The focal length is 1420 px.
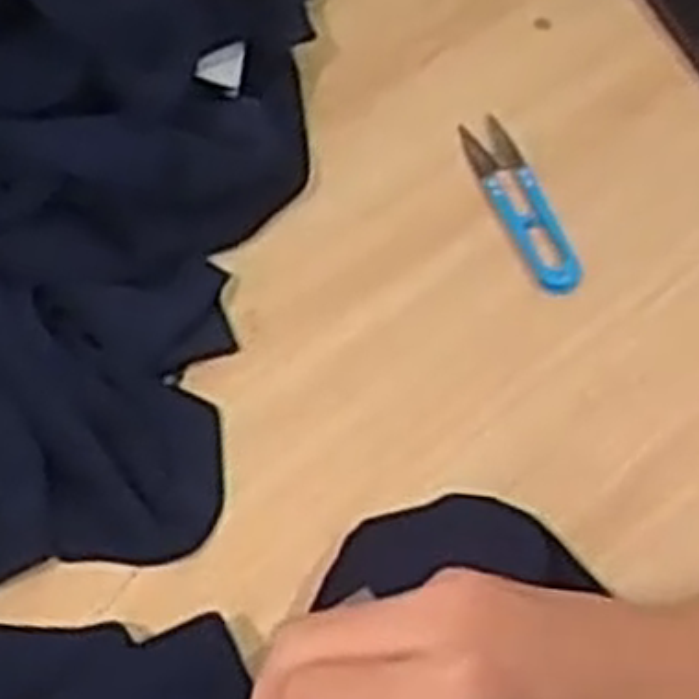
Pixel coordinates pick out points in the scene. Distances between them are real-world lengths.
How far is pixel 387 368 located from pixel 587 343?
103 mm

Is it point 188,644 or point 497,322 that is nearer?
point 188,644

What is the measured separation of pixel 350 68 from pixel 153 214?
6.38 inches

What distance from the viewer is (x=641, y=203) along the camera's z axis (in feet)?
2.530

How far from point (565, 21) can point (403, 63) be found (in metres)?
0.102

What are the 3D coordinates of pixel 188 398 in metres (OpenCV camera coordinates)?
(-0.078, 0.023, 0.700)

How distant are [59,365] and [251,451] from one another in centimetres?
9.9

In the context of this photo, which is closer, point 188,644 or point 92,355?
point 188,644

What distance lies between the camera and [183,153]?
2.361ft

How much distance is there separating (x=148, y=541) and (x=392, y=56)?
1.052 ft

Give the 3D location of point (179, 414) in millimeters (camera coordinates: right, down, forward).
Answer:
(-82, 31, 694)

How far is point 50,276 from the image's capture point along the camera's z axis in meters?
0.697

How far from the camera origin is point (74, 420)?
0.677 meters

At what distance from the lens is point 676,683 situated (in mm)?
420

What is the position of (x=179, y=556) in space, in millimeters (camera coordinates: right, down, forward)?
(-78, 95, 667)

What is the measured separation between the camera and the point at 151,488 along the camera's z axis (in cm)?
67.5

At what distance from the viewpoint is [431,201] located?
0.768m

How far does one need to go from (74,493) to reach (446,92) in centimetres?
31.2

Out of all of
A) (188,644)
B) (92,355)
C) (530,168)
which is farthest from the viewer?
(530,168)

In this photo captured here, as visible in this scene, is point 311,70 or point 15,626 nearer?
point 15,626

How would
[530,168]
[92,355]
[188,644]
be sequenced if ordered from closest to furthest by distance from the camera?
[188,644], [92,355], [530,168]

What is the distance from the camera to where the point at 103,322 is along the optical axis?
702 mm

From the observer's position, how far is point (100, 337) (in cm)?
69.8
